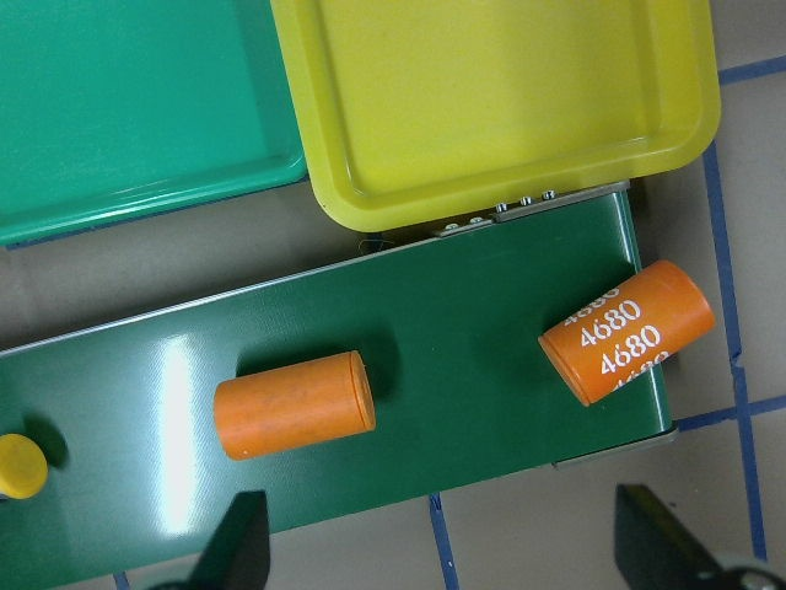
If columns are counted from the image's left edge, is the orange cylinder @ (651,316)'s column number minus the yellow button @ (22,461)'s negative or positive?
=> positive
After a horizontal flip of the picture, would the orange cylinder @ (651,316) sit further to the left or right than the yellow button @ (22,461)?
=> left
